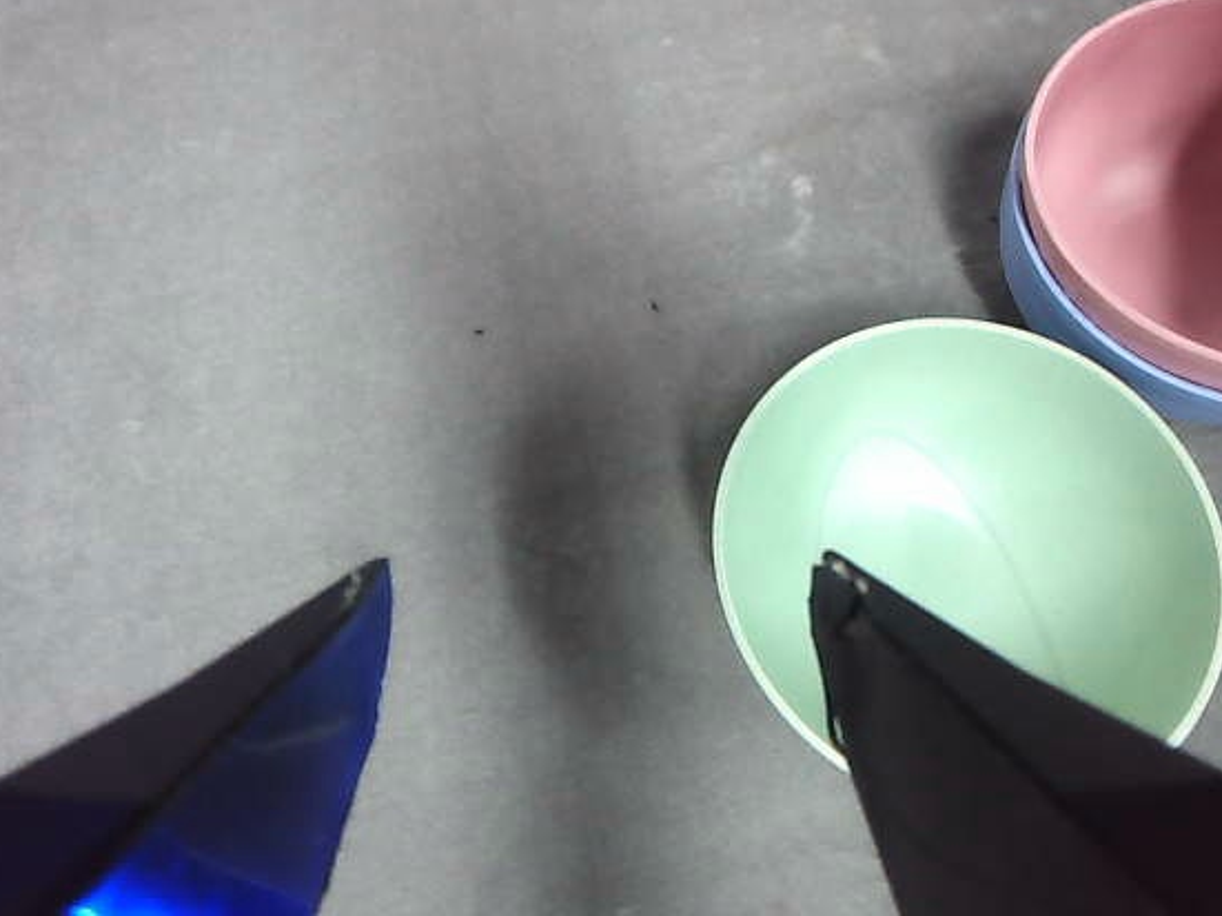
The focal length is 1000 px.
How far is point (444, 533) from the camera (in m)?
0.392
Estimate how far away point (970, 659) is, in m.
0.099
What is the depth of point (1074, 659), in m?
0.329
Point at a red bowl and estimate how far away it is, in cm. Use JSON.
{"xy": [1176, 185], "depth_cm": 40.7}
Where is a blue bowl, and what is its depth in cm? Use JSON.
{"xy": [1054, 307], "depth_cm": 34.3}
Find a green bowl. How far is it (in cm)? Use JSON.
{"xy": [976, 540], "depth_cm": 36.4}
